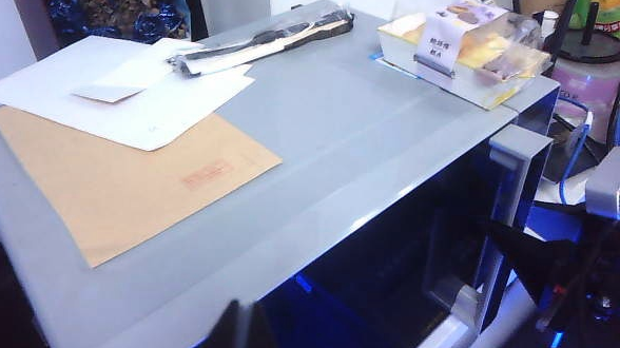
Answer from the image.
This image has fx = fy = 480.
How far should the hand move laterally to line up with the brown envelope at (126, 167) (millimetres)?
115 millimetres left
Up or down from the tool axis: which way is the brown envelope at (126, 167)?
down
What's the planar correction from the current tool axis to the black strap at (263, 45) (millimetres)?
25 millimetres left / 100 millimetres down
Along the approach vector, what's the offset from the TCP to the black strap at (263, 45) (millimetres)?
~409 millimetres
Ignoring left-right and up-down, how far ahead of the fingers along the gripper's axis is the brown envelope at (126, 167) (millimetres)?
~224 millimetres
